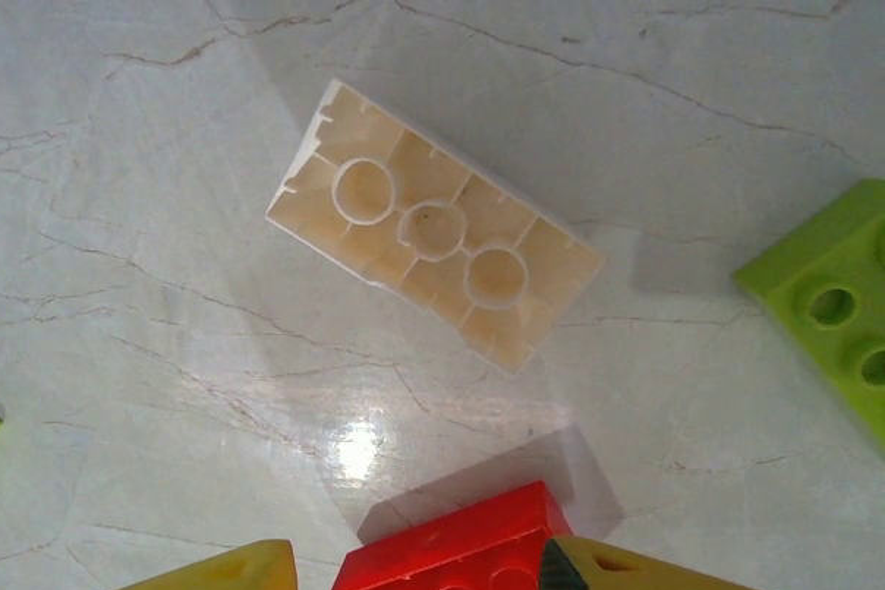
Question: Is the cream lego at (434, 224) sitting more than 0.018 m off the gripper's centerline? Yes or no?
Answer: yes

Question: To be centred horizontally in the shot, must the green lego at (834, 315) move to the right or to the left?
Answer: left

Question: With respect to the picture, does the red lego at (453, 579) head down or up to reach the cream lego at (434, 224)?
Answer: up

